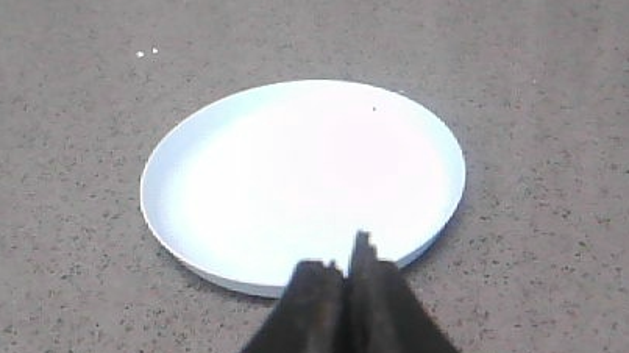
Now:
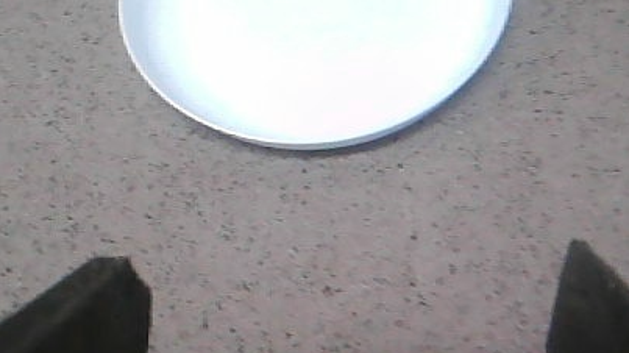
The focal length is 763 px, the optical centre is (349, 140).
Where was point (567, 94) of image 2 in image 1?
[512, 264]
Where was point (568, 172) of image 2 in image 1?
[514, 324]
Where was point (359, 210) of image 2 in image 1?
hidden
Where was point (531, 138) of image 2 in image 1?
[482, 297]
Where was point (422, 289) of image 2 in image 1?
out of view
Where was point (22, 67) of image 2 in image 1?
[47, 234]
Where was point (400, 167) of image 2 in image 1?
hidden
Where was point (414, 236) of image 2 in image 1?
out of view
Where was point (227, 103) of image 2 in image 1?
[220, 263]
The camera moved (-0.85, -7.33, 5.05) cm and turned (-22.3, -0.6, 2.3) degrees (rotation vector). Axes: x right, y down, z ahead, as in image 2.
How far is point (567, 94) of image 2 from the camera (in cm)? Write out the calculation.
In image 1: (512, 264)
Lens distortion: small
With the camera's turn undone = (512, 264) rotated by (22.3, 0.6, -2.3) degrees = (522, -44)
Parallax in y = -44 - 94 = -138 px
Pixels from centre = -44 - 140 = -184 px
Depth = (focal length * move down - pixels from centre * move ahead) / parallax = (763 * (-7.33) - (-184) * 5.05) / (-138) = (-5592.79 - (-929.2)) / (-138) = -4663.59 / (-138) = 33.8 cm
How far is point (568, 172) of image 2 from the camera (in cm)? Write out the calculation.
In image 1: (514, 324)
Lens distortion: small
With the camera's turn undone = (514, 324) rotated by (22.3, 0.6, -2.3) degrees = (521, 16)
Parallax in y = 16 - 172 = -156 px
Pixels from centre = 16 - 140 = -124 px
Depth = (focal length * move down - pixels from centre * move ahead) / parallax = (763 * (-7.33) - (-124) * 5.05) / (-156) = (-5592.79 - (-626.2)) / (-156) = -4966.59 / (-156) = 31.8 cm
